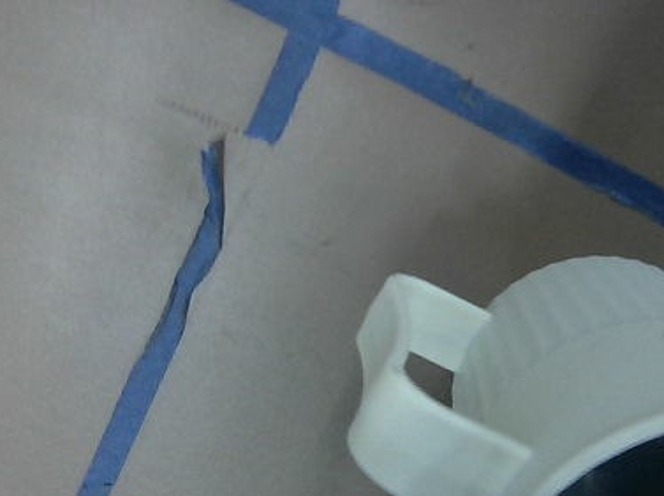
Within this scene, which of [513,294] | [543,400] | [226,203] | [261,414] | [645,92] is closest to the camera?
[543,400]

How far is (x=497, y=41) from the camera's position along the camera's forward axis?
23.2 cm

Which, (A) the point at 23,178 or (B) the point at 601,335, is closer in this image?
(B) the point at 601,335

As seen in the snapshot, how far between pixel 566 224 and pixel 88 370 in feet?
0.529

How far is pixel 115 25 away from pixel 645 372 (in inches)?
6.94

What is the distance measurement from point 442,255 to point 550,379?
10.5cm

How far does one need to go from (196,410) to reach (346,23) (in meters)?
0.135

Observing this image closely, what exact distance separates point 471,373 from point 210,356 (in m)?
0.111

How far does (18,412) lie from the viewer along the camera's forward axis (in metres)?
0.283

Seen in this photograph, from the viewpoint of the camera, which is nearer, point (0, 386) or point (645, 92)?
point (645, 92)

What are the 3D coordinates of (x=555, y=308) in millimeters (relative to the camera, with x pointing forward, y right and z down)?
(175, 49, 13)

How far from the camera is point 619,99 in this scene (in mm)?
234

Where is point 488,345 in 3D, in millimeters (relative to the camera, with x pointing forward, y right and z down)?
(185, 36, 22)

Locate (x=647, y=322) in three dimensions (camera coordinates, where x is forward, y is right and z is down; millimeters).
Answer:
(159, 63, 15)

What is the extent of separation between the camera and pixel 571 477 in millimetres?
128

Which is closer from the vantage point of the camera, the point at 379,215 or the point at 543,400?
the point at 543,400

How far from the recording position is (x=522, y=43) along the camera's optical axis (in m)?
0.232

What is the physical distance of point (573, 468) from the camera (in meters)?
0.128

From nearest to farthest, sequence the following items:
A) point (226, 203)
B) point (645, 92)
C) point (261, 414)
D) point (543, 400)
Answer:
1. point (543, 400)
2. point (645, 92)
3. point (226, 203)
4. point (261, 414)

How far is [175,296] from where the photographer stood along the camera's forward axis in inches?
10.43

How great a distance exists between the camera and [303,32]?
0.776 ft

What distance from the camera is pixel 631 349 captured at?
0.487 ft

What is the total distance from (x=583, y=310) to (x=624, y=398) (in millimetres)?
38
